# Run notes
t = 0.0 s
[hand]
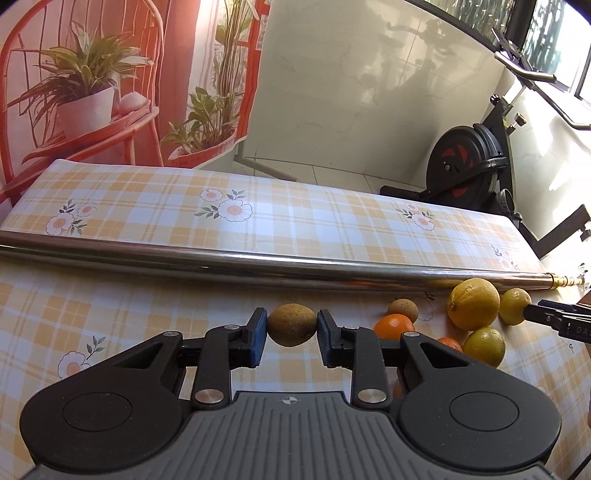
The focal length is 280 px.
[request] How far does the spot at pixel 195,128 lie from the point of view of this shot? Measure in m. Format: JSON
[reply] {"result_m": 0.774}
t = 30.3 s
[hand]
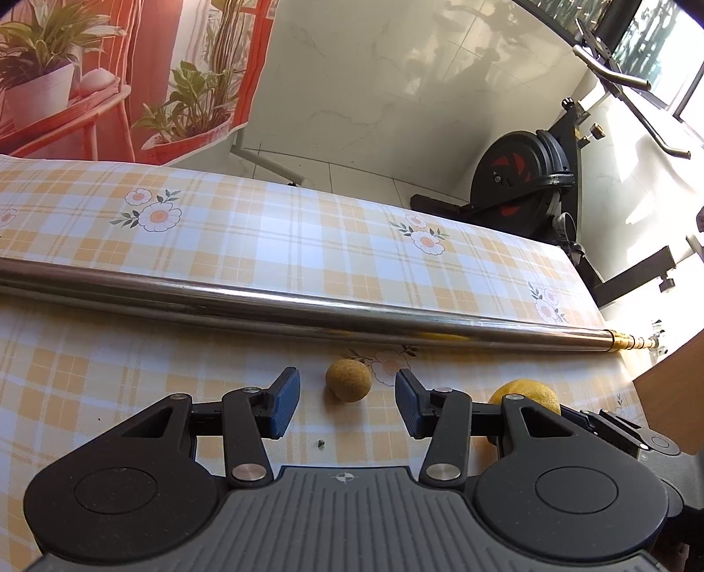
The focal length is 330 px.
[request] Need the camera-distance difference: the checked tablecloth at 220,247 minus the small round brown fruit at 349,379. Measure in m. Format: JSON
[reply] {"result_m": 0.055}
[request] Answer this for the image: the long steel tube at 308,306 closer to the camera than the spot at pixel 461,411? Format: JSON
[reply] {"result": false}
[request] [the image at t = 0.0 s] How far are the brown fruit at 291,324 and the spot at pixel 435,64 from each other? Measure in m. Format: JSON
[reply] {"result_m": 1.486}
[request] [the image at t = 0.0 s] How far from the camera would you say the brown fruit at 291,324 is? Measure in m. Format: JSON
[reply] {"result_m": 0.128}
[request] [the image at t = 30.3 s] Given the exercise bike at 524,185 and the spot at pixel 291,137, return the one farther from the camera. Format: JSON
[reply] {"result": "spot at pixel 291,137"}
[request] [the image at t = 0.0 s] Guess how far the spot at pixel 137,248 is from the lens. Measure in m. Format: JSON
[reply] {"result_m": 0.208}
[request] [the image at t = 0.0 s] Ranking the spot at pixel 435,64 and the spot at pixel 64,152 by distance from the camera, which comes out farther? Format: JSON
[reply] {"result": "spot at pixel 435,64"}
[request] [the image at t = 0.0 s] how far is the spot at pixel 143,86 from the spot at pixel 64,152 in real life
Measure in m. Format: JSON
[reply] {"result_m": 0.243}
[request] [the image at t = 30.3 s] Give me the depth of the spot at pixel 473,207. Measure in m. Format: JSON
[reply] {"result_m": 1.236}
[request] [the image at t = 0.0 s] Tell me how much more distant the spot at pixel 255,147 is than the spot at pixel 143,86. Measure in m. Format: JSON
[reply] {"result_m": 0.764}
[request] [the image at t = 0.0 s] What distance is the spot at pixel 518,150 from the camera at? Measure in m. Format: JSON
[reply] {"result_m": 0.916}
